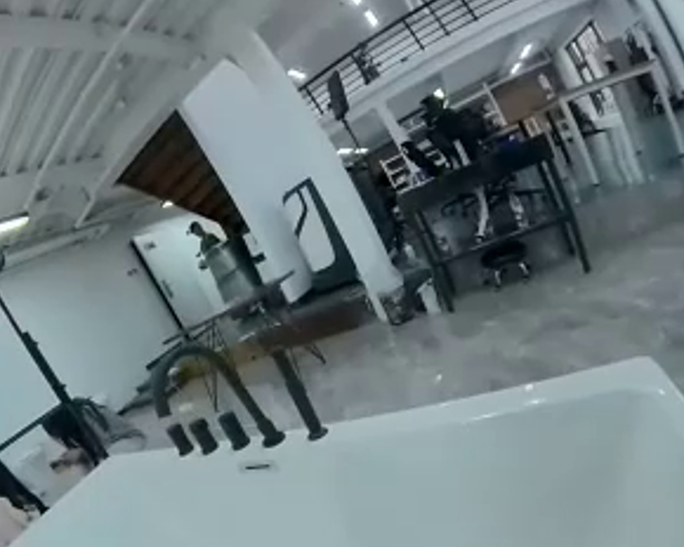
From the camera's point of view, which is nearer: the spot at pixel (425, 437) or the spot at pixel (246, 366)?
The spot at pixel (425, 437).
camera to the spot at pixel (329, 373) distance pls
255 centimeters.
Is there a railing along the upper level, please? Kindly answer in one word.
Yes
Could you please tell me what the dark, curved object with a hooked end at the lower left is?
A dark faucet
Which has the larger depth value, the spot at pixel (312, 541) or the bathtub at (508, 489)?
The spot at pixel (312, 541).
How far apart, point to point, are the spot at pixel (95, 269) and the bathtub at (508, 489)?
507 centimeters.
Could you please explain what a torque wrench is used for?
A torque wrench is used to tighten bolts or nuts to a specific torque.
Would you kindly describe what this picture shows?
A tilted view of a bright, open workshop-like room with a white tub and dark fixtures in the foreground, and tables, equipment and an upper level with a railing behind.
